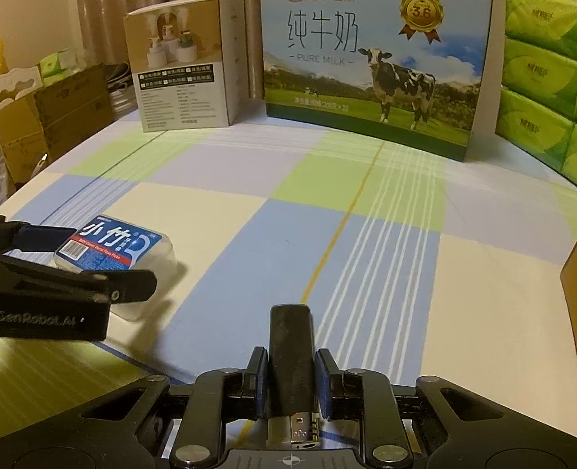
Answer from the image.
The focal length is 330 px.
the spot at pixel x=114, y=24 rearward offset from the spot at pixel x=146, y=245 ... 108.1 centimeters
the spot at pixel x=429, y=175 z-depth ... 31.7 centimeters
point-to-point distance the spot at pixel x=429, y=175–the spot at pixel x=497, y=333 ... 18.9 centimeters
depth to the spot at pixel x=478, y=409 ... 6.5 centimeters
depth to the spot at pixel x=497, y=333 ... 17.0 centimeters
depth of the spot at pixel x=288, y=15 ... 34.8 centimeters
